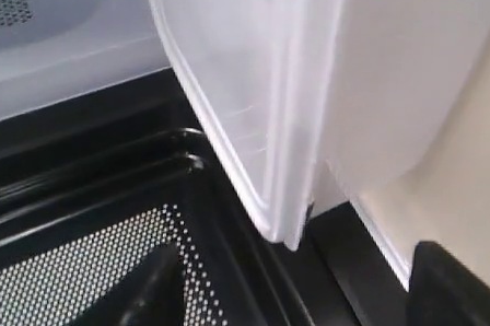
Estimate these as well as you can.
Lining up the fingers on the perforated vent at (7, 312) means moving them 11 centimetres to the left and 7 centimetres down.
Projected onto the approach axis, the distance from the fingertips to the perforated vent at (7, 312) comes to 7 centimetres.
